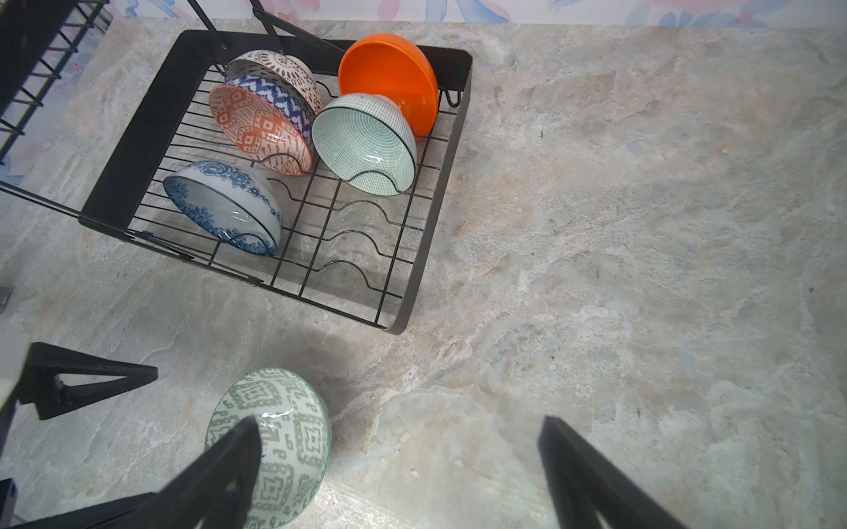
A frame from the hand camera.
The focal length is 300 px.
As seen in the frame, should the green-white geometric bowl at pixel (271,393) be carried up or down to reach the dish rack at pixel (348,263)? up
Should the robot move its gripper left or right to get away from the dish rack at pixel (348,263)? right
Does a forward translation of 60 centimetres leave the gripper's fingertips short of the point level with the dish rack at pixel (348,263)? No.
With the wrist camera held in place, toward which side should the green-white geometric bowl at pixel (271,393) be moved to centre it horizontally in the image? right
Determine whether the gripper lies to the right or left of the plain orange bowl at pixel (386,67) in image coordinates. right
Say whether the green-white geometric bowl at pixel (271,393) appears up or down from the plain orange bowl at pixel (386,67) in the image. down
